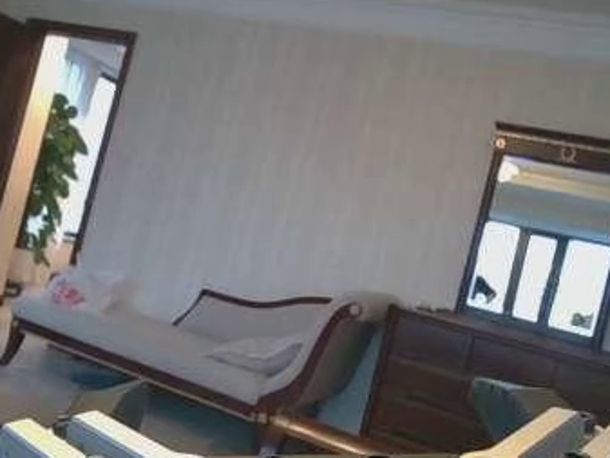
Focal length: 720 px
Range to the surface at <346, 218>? 4.012 m.
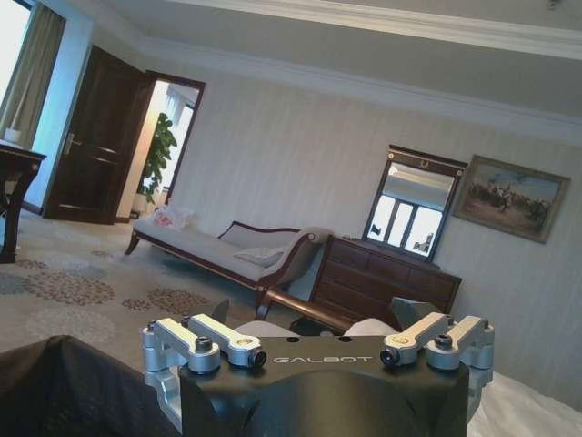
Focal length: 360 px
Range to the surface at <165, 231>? 3.650 m.
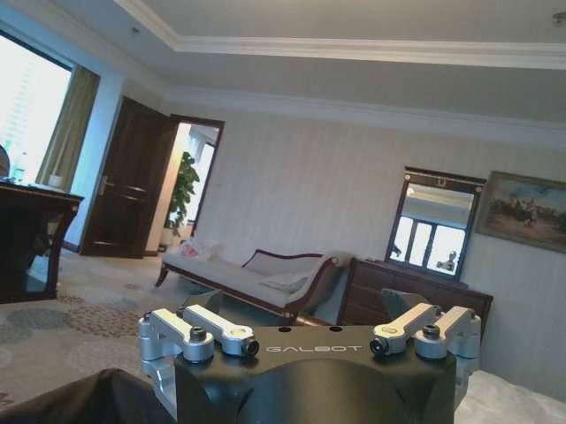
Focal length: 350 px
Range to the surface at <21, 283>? 2.631 m.
